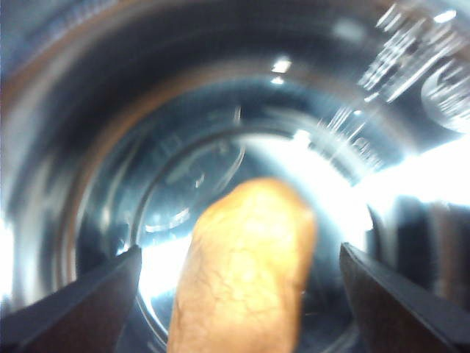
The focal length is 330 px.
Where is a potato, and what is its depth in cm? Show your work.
Pixel: (242, 283)
Opposite edges: (186, 258), (305, 281)
Size in the image = √((305 − 186)² + (281 − 258)²) = 121 px
Real size ≈ 4.3 cm
Depth = focal length × real size / size in the image = 330 × 4.3 / 121 = 11.7 cm
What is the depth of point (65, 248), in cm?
16.3
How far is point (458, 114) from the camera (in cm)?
12.3
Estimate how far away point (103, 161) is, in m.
0.167
